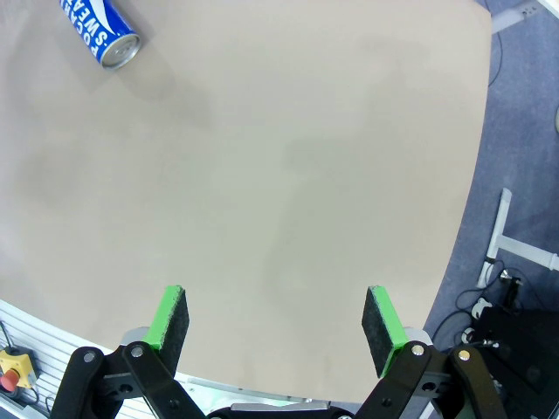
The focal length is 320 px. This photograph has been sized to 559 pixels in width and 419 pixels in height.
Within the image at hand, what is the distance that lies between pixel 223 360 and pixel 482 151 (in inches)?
55.18

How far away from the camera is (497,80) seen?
3.879ft

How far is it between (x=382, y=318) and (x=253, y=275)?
253 millimetres

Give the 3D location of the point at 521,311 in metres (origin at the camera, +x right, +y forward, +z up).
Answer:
(1.194, 1.190, -0.470)

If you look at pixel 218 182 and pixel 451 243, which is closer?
pixel 218 182

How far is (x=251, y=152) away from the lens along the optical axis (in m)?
0.329

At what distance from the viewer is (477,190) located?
1251mm

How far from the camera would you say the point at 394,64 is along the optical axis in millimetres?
324

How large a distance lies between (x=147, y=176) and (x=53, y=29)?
259 mm

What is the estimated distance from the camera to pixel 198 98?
0.317 metres

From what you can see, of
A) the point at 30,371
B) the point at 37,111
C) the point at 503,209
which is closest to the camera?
the point at 37,111

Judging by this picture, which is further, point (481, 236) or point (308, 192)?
point (481, 236)

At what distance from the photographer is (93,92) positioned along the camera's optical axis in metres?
0.306

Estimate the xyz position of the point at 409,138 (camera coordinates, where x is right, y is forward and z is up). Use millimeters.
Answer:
(149, 338, 90)

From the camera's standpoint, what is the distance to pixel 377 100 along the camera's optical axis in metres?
0.330

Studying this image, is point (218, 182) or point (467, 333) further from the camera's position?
point (467, 333)

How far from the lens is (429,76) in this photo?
0.329 meters

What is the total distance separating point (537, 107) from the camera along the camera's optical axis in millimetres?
1212

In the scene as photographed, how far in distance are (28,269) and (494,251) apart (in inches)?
65.56

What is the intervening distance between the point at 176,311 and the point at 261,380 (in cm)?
31.1

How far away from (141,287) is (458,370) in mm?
346

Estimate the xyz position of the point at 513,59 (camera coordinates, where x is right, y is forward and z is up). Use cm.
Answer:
(120.7, 117.3, 81.3)

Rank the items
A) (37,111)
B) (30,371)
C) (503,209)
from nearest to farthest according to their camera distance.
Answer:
(37,111)
(30,371)
(503,209)
